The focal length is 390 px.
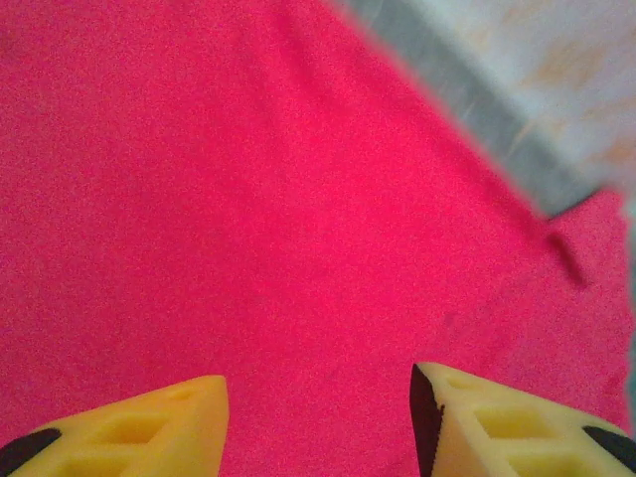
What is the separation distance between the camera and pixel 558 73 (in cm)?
35.3

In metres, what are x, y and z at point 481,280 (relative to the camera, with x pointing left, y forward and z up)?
(-0.140, 0.325, -0.034)

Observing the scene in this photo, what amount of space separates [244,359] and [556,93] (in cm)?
37.7

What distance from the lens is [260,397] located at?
219mm

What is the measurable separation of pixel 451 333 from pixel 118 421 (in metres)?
0.28

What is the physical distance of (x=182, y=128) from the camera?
0.674ft

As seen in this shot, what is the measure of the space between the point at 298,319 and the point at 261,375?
3.8 cm

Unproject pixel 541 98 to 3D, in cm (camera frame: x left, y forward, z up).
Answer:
(-22.4, 38.0, 13.8)

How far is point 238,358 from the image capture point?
21.3 cm

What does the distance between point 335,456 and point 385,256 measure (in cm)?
13.2

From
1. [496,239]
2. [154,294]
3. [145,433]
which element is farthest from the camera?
[496,239]

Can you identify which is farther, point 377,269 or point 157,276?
point 377,269

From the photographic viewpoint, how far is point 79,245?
178 millimetres

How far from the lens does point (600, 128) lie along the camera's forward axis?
39.3 centimetres

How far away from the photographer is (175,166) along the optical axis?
202 mm

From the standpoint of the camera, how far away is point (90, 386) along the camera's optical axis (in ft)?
0.58

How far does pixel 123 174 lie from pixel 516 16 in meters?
0.33

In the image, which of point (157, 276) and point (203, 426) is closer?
point (203, 426)

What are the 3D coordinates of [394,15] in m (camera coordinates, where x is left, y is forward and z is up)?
(-0.061, 0.292, 0.169)

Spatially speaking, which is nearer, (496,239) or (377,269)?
(377,269)

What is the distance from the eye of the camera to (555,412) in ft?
0.21

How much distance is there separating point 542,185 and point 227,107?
32.1 cm

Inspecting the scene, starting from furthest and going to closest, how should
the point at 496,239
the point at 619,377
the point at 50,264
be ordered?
the point at 619,377 > the point at 496,239 > the point at 50,264
